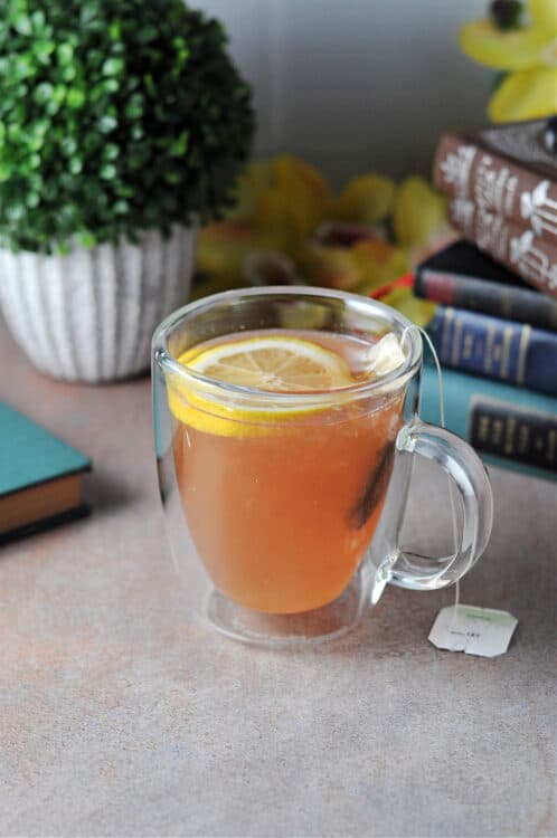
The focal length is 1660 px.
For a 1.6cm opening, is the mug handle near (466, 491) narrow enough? no
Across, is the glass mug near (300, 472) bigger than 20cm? no
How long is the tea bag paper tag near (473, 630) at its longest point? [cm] 2.7cm
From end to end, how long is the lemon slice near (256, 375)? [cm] 5.9cm
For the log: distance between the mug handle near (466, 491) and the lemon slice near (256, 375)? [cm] 7.8cm
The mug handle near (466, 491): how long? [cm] 5.2cm
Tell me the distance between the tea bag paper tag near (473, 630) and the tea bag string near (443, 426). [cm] 7.0cm
